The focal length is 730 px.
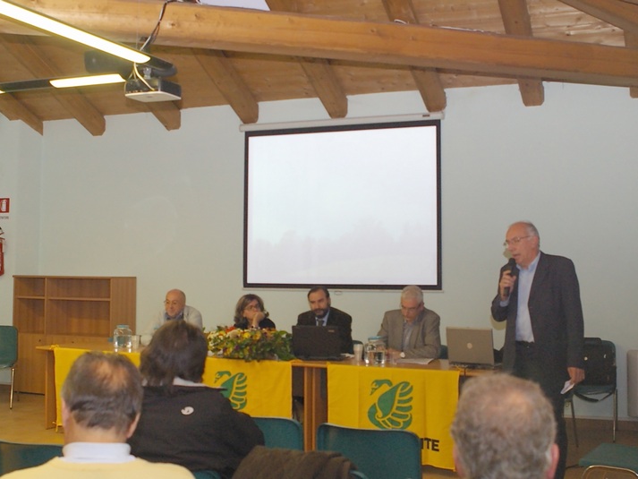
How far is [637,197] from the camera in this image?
700 cm

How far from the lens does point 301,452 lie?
2.31 meters

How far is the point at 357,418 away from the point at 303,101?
4.00 meters

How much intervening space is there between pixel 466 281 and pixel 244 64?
322 cm

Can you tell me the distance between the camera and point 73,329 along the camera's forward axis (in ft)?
30.0

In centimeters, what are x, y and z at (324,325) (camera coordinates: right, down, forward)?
(5, 74, 629)

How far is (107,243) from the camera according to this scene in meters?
9.06

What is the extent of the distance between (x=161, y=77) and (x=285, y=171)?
2746mm

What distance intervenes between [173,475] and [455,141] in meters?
6.16

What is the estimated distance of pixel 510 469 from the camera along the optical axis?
57.2 inches

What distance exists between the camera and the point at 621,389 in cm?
697

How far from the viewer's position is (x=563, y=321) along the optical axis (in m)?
4.34

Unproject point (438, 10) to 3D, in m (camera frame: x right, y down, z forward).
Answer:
(1.06, -2.04, 6.55)

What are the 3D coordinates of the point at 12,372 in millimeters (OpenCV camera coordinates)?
(-3428, 1483, 8192)

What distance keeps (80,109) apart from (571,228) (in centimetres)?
571

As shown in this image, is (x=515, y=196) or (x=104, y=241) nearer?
(x=515, y=196)

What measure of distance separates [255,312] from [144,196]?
10.1 feet

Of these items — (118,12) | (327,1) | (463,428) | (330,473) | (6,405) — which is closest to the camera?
(463,428)

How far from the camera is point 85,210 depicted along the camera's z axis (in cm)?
919

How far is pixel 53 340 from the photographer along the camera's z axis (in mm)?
8756

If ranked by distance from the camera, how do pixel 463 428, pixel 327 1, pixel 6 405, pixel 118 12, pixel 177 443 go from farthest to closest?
pixel 6 405, pixel 327 1, pixel 118 12, pixel 177 443, pixel 463 428

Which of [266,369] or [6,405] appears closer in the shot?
[266,369]

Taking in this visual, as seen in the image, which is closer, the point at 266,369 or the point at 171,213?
the point at 266,369
